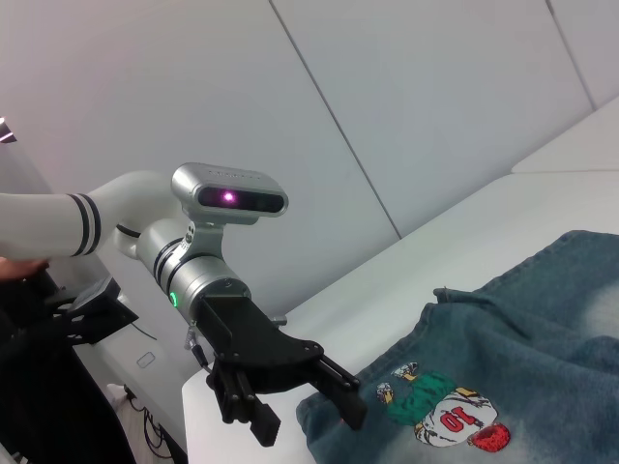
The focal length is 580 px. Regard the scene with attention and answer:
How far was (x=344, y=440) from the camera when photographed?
1.582ft

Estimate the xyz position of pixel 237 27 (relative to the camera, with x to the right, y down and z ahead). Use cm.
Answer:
(-10.5, -28.0, 79.9)

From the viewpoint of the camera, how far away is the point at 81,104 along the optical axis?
2.514 ft

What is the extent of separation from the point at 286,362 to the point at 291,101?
20.07 inches

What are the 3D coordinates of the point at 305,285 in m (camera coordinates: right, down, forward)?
(-0.015, 0.080, 0.897)

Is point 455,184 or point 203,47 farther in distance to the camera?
point 455,184

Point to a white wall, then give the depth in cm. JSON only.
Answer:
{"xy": [291, 97], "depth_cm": 83.6}

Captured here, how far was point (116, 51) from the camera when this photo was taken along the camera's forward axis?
0.77 m

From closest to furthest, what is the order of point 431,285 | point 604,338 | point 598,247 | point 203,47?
1. point 604,338
2. point 598,247
3. point 431,285
4. point 203,47

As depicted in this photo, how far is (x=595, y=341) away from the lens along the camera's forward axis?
1.276ft

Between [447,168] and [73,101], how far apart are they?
21.55 inches

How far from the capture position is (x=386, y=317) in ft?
2.22

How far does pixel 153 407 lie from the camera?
1642 mm

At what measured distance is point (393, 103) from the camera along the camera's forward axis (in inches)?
34.54

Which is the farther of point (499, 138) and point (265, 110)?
point (499, 138)

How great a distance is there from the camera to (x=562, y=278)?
21.26 inches

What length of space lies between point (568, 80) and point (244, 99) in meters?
0.52

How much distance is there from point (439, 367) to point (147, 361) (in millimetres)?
1235
